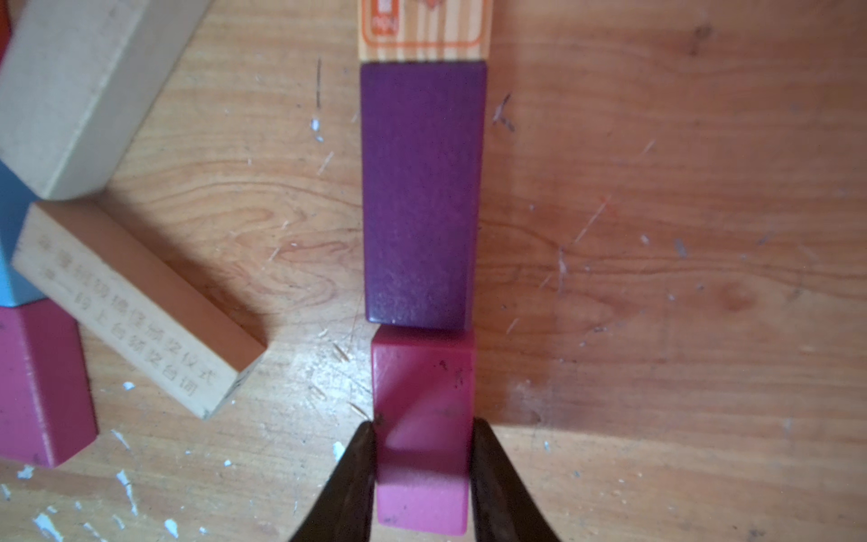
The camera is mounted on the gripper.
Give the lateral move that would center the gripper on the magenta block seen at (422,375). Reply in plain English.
That's 1 mm to the left.
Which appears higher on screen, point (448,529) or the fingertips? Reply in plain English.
The fingertips are higher in the photo.
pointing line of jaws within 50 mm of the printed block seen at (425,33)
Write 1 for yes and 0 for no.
0
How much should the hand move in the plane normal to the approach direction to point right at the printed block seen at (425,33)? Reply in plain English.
The in-plane displacement from the gripper axis to the printed block seen at (425,33) amounts to 1 mm to the left and 100 mm up.
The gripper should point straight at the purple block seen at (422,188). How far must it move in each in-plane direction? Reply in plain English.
About 1 mm to the left and 70 mm up.
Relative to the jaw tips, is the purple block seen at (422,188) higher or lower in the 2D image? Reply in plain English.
The purple block seen at (422,188) is higher in the 2D image.
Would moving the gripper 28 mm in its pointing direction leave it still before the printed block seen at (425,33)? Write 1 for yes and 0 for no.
0
